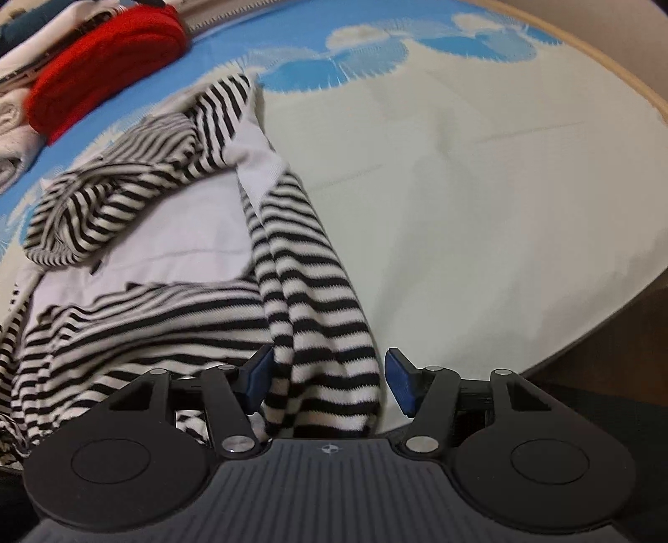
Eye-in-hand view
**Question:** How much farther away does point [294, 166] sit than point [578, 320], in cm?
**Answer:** 11.7

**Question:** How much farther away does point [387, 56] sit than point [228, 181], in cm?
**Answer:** 10.4

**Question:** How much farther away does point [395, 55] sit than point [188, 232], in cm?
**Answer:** 13.0

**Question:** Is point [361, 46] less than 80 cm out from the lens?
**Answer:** Yes.

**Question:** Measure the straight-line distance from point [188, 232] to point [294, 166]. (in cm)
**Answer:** 12.0

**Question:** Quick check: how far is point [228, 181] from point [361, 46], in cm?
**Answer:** 38.1

